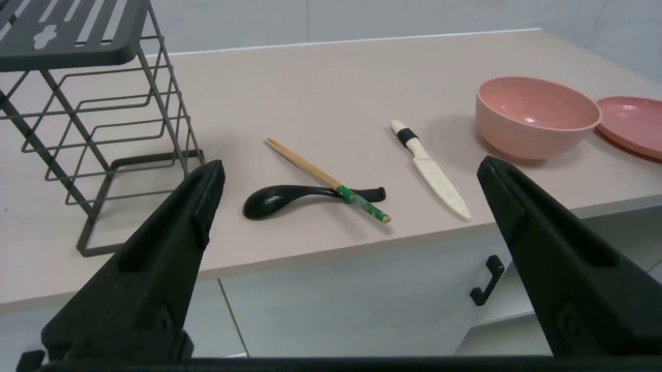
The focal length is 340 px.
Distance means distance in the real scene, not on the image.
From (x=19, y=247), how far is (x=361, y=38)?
74.3 centimetres

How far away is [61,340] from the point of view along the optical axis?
0.204 ft

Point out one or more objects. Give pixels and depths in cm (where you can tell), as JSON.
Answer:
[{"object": "white knife", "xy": [431, 173], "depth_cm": 42.1}, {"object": "grey wire rack", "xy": [99, 114]}, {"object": "black spoon", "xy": [273, 199], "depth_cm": 36.8}]

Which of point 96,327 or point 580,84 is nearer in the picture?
point 96,327

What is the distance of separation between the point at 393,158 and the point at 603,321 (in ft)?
1.296

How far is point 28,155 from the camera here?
466 millimetres

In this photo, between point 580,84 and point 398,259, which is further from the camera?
point 580,84

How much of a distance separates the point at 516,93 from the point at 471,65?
24.1 centimetres

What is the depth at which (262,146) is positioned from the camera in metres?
0.479

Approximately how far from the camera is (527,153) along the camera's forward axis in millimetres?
423

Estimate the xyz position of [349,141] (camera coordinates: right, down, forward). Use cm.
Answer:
(2.8, -7.2, 48.8)

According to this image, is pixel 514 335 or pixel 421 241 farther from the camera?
pixel 514 335

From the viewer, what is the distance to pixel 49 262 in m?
0.337

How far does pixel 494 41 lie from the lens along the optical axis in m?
0.816

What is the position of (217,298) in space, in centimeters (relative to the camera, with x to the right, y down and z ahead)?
(-12.7, 12.2, 38.0)

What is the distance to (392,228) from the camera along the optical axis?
36.3 cm

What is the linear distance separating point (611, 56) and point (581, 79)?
0.534 m

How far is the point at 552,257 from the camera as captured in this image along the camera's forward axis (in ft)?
0.279
